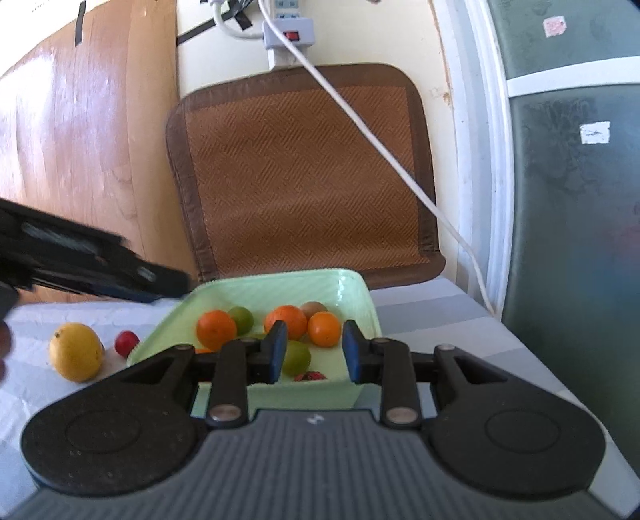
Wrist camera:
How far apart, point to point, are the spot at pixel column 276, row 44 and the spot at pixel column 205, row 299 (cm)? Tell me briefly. Just about 32.5 centimetres.
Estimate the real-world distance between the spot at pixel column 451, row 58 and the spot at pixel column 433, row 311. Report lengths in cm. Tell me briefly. Just about 38.9 centimetres.
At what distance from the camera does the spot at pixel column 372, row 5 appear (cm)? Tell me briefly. Approximately 34.2 centimetres.
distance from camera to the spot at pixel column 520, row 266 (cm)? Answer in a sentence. The camera is 33.2 centimetres from the spot at pixel column 520, row 266.
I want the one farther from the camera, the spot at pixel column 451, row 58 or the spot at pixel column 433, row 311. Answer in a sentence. The spot at pixel column 451, row 58 is farther.
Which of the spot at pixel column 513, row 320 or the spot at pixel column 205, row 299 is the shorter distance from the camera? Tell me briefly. The spot at pixel column 205, row 299, I think.
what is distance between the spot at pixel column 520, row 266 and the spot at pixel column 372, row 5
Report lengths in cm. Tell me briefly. roughly 45.4 centimetres
